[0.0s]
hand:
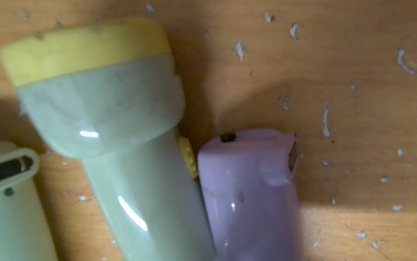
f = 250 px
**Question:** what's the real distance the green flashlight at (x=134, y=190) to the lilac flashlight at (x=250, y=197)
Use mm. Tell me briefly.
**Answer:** ~39 mm

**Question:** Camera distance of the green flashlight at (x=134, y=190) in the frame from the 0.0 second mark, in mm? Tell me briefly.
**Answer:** Approximately 89 mm.

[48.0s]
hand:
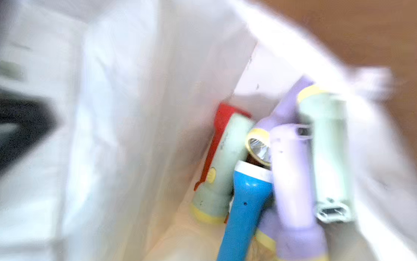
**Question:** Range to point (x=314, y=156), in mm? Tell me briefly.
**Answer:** I'd estimate 209 mm.

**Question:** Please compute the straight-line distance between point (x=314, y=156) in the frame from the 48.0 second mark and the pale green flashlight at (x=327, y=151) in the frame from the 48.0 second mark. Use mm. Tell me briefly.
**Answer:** Roughly 12 mm.

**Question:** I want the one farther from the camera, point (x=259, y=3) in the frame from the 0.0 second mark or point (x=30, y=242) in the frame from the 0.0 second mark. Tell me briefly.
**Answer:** The farther one is point (x=30, y=242) in the frame from the 0.0 second mark.

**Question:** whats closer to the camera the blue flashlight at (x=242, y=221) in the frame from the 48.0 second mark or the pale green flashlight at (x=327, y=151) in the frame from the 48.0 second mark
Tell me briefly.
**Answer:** The pale green flashlight, I think.

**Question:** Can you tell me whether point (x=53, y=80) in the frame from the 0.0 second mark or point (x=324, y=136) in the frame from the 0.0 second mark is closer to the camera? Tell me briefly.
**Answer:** Closer: point (x=53, y=80) in the frame from the 0.0 second mark

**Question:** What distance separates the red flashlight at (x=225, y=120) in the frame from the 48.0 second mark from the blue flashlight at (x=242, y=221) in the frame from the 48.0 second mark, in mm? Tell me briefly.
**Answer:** They're about 120 mm apart.

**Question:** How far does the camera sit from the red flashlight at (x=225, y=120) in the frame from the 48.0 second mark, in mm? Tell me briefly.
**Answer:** 317 mm.

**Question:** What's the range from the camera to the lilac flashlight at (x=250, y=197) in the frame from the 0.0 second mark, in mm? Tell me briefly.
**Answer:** Roughly 82 mm from the viewpoint.

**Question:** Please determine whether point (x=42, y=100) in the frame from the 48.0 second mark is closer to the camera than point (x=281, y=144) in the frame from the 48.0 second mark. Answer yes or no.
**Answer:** Yes

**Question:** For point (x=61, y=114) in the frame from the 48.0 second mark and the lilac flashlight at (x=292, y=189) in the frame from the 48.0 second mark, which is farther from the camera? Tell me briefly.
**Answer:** The lilac flashlight at (x=292, y=189) in the frame from the 48.0 second mark is farther.

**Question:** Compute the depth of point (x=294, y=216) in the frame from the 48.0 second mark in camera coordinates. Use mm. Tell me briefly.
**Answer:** 203 mm.

